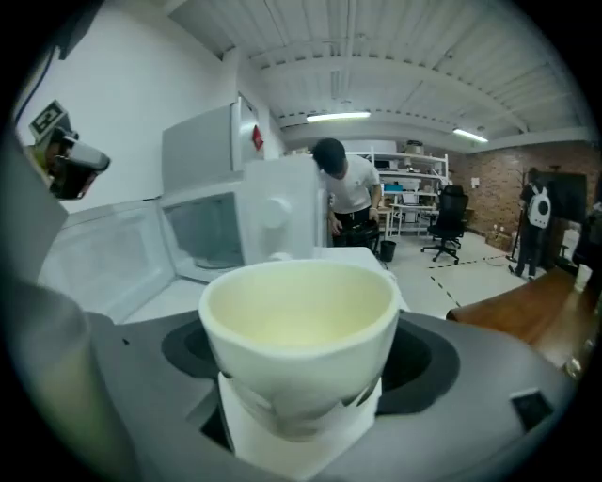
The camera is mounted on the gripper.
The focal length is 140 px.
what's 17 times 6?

17 times 6 is 102.

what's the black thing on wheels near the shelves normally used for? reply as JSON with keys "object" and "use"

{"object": "office chair", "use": "sitting at a desk"}

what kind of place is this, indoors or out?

indoors, a workshop or lab-like room

The spot at pixel (364, 123) closer than the spot at pixel (303, 186)?

no

Can you tell me which is farther away, the spot at pixel (406, 150) or the spot at pixel (214, 157)?

spot at pixel (406, 150)

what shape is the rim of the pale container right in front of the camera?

round, roughly oval

How far away from the viewer does the microwave seen at (212, 221) sit (millimeters)? Digits only.

462

